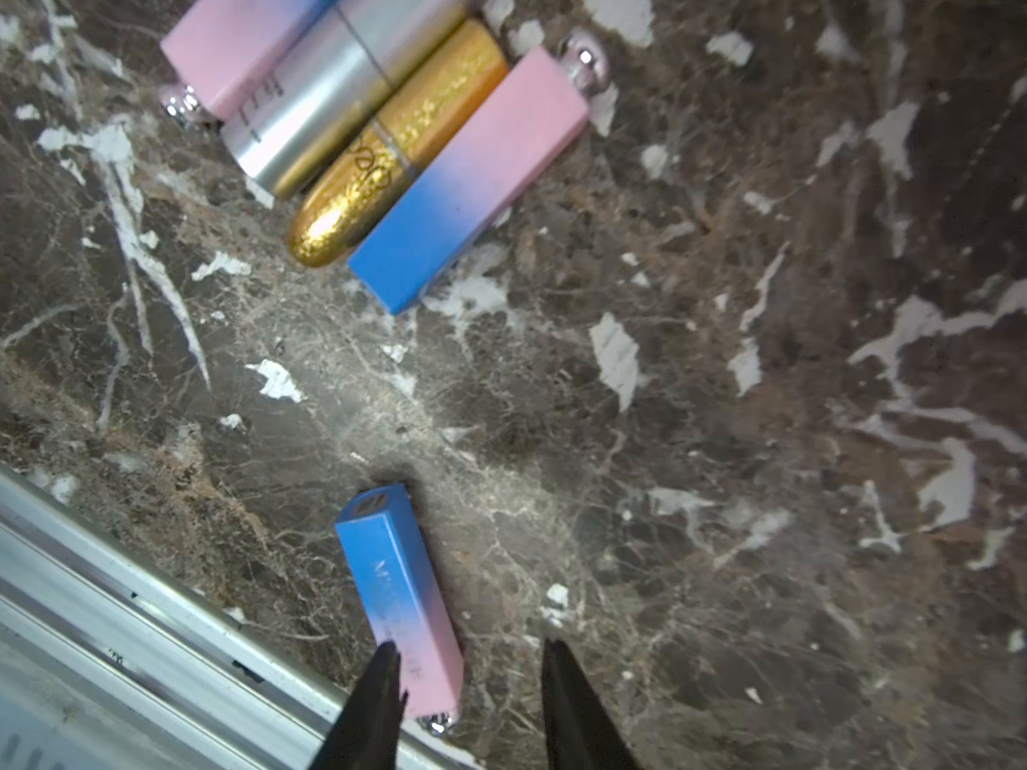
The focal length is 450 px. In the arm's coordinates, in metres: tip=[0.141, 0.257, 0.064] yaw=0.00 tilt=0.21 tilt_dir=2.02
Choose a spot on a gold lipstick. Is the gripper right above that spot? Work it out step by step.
Gold lipstick: pixel (453, 82)
Where the gripper would land: (487, 482)
Error right in the picture ≈ -0.010 m
Error up in the picture ≈ 0.109 m
Picture right, in the arm's axes = (cos(yaw), sin(yaw)) = (cos(0.00), sin(0.00)) = (1.000, 0.000)
Picture up, in the arm's axes = (-sin(yaw), cos(yaw)) = (0.000, 1.000)
Move = error right × picture right + error up × picture up = -0.010 × (1.000, 0.000) + 0.109 × (0.000, 1.000) = (-0.010, 0.109) m
New position = tip + move = (0.141, 0.257) + (-0.010, 0.109) = (0.131, 0.366) m
Length of the move = √((-0.010)² + 0.109²) = 0.109 m
Lined up (within 0.02 m)? 0.109 ≥ 0.02, so no
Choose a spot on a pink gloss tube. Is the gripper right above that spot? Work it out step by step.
Pink gloss tube: pixel (533, 115)
Where the gripper would land: (487, 482)
Error right in the picture ≈ 0.010 m
Error up in the picture ≈ 0.101 m
Picture right, in the arm's axes = (cos(yaw), sin(yaw)) = (cos(0.00), sin(0.00)) = (1.000, 0.000)
Picture up, in the arm's axes = (-sin(yaw), cos(yaw)) = (0.000, 1.000)
Move = error right × picture right + error up × picture up = 0.010 × (1.000, 0.000) + 0.101 × (0.000, 1.000) = (0.010, 0.101) m
New position = tip + move = (0.141, 0.257) + (0.010, 0.101) = (0.151, 0.358) m
Length of the move = √(0.010² + 0.101²) = 0.101 m
Lined up (within 0.02 m)? 0.101 ≥ 0.02, so no
